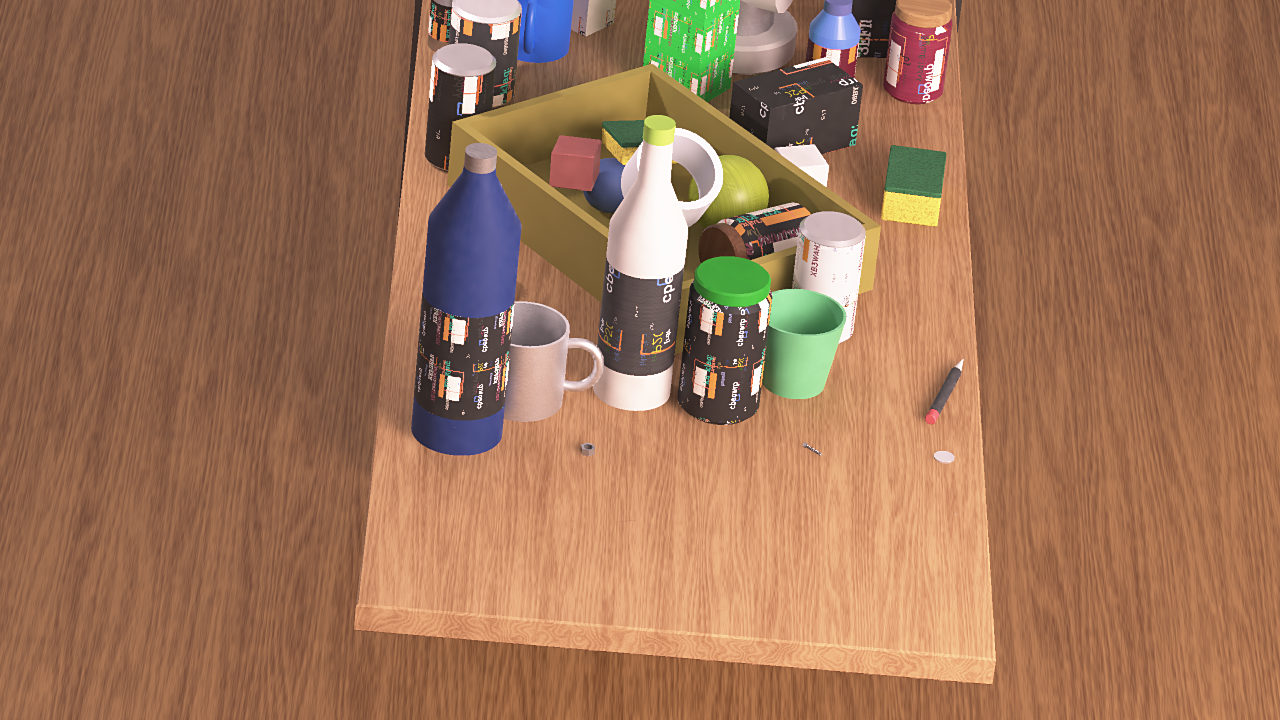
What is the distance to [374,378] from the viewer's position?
6.850 meters

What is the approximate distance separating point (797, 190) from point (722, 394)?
381 millimetres

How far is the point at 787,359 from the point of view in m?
5.486

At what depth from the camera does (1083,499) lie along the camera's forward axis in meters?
6.764

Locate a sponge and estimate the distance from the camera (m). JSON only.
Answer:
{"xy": [913, 185], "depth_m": 5.816}

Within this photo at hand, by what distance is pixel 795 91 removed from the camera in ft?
19.337

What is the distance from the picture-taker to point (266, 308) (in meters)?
6.966

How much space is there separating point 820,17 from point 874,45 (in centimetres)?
14.0

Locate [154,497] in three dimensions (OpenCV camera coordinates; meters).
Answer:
(-0.568, 0.161, 6.585)

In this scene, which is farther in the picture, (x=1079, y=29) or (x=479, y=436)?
(x=1079, y=29)

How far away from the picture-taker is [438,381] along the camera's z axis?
533.9 centimetres

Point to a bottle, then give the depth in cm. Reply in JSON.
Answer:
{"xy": [643, 281], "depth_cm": 539.5}

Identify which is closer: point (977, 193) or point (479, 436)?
point (479, 436)

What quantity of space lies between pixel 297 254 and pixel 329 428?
1.326ft

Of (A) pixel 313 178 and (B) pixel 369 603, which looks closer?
(B) pixel 369 603

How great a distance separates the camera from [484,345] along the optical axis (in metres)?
5.315

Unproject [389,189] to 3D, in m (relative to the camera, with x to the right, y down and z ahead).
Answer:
(-0.323, -0.220, 7.241)

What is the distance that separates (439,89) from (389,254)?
1.329 metres

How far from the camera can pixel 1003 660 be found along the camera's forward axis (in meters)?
6.458
